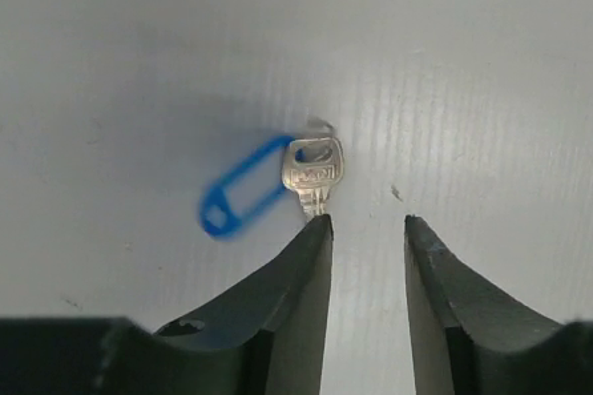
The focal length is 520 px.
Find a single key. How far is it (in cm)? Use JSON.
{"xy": [311, 165], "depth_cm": 20.3}
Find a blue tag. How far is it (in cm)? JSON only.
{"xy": [239, 189], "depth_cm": 19.9}
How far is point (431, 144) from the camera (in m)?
0.212
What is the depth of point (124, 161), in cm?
18.9
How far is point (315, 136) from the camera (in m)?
0.202
